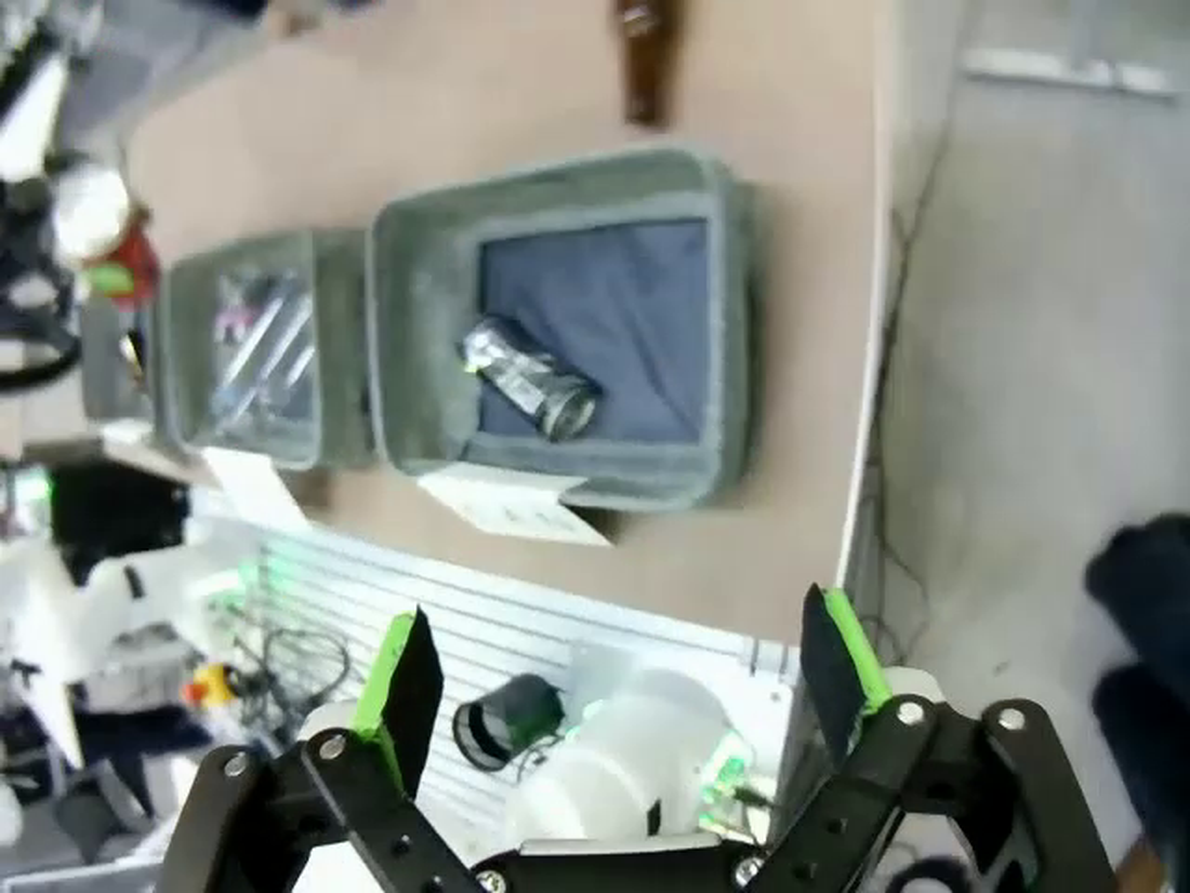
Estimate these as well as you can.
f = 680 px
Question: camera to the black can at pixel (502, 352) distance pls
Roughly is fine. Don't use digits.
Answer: five hundred twenty-four millimetres

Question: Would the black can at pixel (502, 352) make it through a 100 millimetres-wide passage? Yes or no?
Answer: yes

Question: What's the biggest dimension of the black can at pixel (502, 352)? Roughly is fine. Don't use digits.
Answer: one hundred twenty-one millimetres

